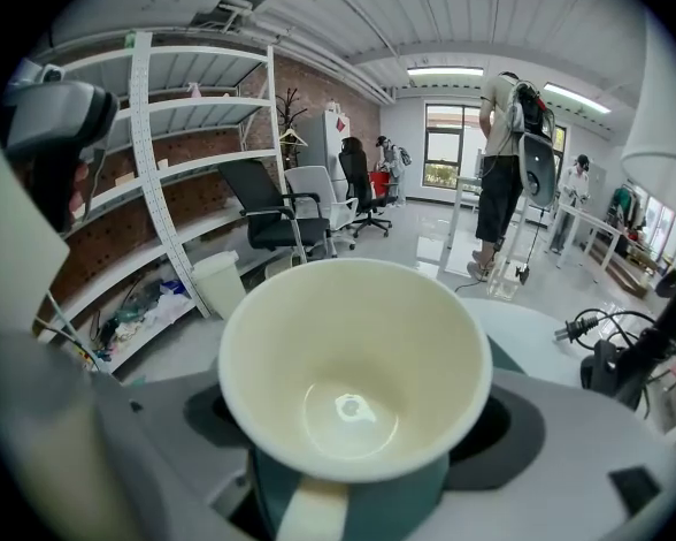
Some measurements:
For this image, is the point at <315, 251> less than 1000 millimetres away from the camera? no
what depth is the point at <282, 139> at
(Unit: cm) approx. 150.2 centimetres
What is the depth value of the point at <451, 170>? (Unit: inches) approx. 137.7 inches
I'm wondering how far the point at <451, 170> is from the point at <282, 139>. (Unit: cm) approx. 409.8 centimetres
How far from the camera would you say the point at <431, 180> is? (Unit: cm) approx. 387.9 centimetres
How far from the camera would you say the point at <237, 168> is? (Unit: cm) approx. 100.0 centimetres
